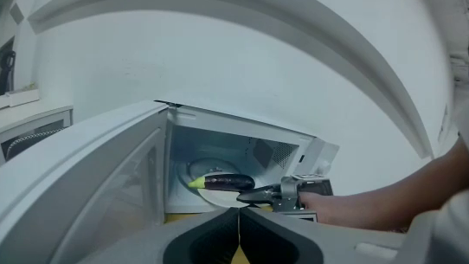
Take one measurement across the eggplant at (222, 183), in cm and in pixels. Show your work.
Physical size ≈ 16.5 cm
Edge pixels: (189, 183), (254, 183)
Size in pixels = 254 − 189 = 65 px
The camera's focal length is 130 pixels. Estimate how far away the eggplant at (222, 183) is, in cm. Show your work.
Depth = focal length × physical size / size in pixels = 130 × 16.5 / 65 = 33.0 cm
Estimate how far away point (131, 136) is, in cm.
7.7
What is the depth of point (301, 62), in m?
0.51
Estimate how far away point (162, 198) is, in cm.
21.0
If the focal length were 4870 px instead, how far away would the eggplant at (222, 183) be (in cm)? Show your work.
Depth = focal length × physical size / size in pixels = 4870 × 16.5 / 65 = 1236.2 cm
